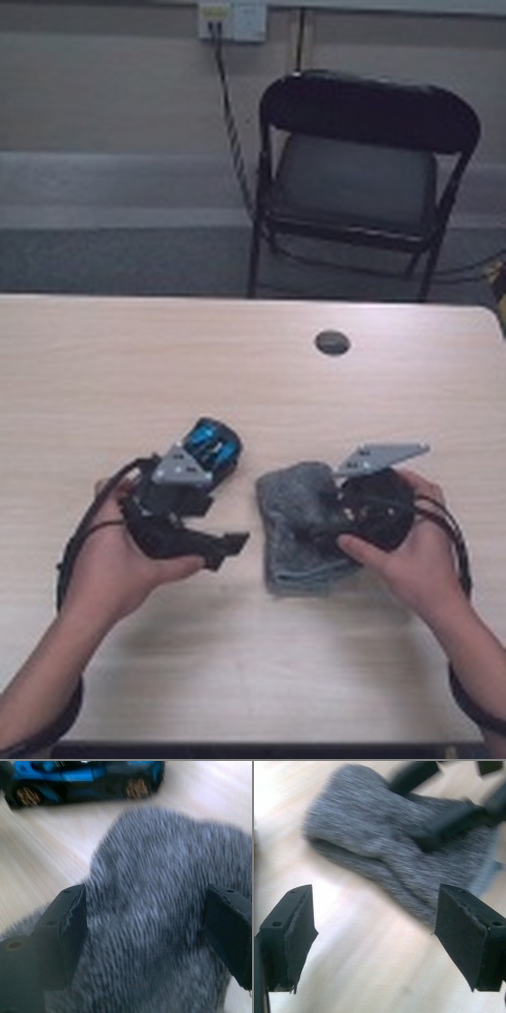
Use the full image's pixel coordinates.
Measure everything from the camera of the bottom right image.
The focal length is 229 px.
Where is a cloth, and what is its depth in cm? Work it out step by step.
Pixel: (393, 861)
Edge pixels: (327, 783), (484, 888)
Apparent span = √((484 − 327)² + (888 − 783)²) = 189 px
True span ≈ 14.2 cm
Distance = focal length × true span ÷ apparent span = 229 × 14.2 ÷ 189 = 17.2 cm
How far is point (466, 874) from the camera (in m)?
0.161
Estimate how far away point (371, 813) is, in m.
0.166
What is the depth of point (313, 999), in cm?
13.3
